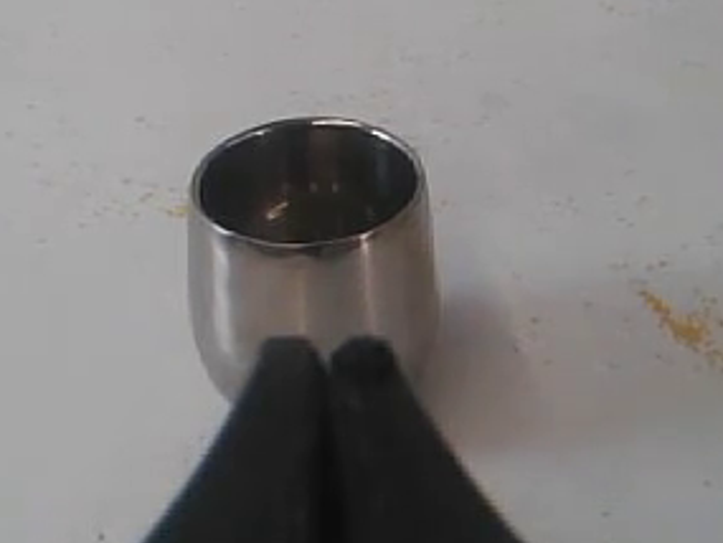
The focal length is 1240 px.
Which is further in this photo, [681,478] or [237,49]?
[237,49]

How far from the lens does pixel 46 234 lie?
1.529 feet

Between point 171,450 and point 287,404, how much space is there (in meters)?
0.279

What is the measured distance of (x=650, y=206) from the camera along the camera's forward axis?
1.532ft

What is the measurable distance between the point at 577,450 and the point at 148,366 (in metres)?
0.135

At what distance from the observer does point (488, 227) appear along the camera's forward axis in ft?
1.513

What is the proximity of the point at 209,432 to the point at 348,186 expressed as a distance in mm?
84

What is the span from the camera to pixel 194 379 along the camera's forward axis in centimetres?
39.8

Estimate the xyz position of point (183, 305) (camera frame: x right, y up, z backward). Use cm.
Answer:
(-6.1, -1.2, -42.9)

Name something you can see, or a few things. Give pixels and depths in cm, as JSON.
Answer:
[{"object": "cup", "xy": [313, 252], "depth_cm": 32.9}]

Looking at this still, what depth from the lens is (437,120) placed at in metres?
0.523

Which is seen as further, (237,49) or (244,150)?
(237,49)

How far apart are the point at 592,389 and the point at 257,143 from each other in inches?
4.94

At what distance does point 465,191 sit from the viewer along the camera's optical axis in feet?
1.575

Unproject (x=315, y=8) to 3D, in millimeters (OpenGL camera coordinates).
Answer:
(-23, 131, -614)

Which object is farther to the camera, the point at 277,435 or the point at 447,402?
the point at 447,402

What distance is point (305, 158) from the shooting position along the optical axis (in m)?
0.382

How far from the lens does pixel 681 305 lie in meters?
0.421
